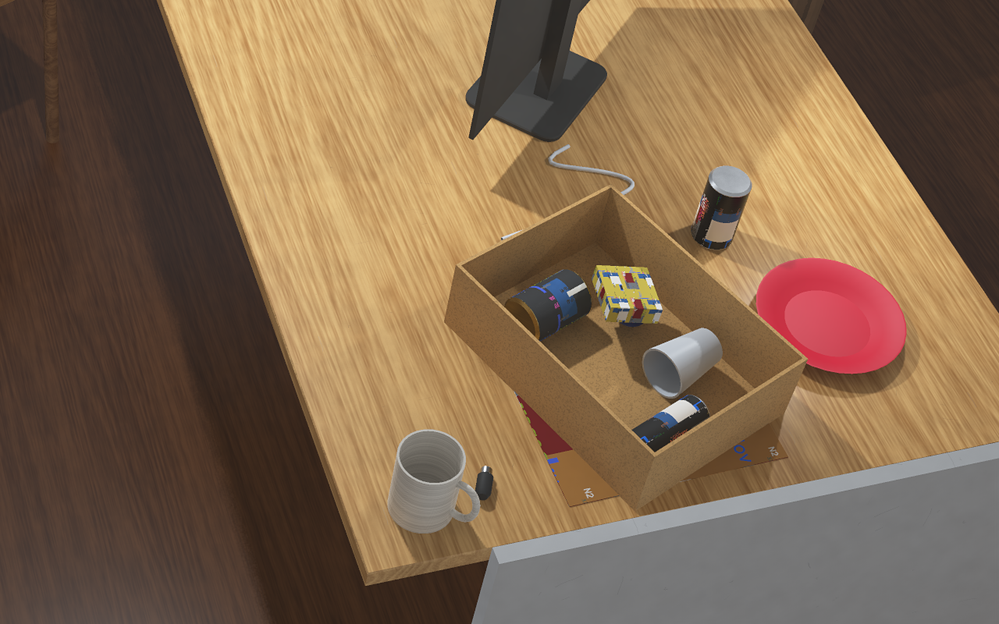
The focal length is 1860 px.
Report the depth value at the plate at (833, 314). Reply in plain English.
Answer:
Roughly 2.78 m.
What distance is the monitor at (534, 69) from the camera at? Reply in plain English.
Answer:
It's about 3.03 m away.
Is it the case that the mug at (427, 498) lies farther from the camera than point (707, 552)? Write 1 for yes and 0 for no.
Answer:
1
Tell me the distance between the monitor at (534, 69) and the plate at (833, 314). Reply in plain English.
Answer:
The distance is about 0.65 m.
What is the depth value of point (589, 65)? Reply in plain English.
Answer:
I'd say 3.06 m.
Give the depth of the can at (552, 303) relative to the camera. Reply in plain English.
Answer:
2.60 m.
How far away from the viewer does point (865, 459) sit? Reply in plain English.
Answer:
Its depth is about 2.60 m.
